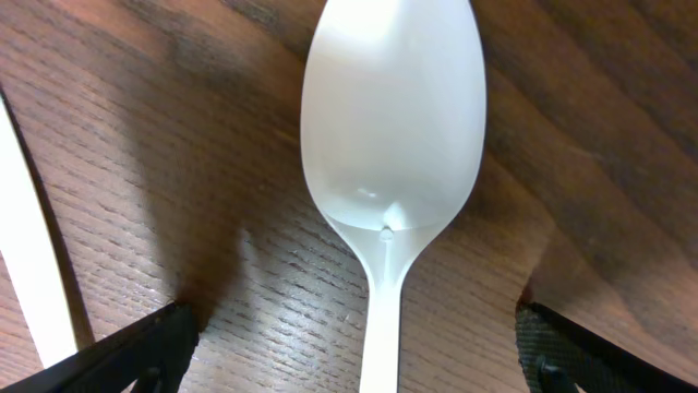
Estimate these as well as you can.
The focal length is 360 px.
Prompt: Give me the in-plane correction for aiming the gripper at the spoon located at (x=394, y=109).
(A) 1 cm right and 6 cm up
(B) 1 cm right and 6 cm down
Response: A

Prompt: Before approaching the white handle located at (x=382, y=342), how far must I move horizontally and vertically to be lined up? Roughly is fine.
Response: 1 cm right and 1 cm down

